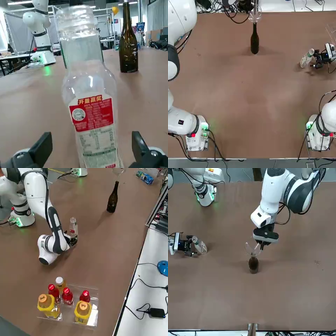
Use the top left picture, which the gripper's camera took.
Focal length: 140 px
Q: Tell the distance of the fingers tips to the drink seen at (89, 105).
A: Roughly 4.5 centimeters
